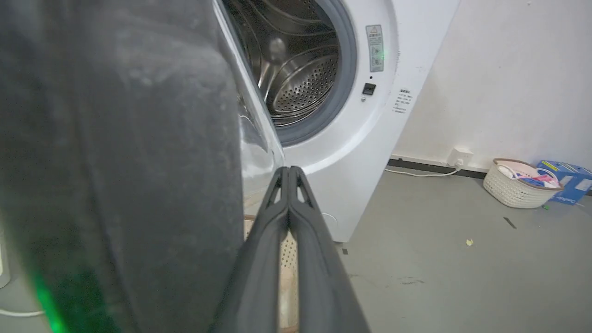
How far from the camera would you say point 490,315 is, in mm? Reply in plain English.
Along the camera's viewing axis, point 490,315 is 586 mm out.
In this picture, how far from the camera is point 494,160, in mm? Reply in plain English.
The estimated depth of point 494,160 from the camera is 1115 mm.
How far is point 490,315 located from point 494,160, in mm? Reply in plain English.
The straight-line distance between point 490,315 and point 494,160 is 840 mm.
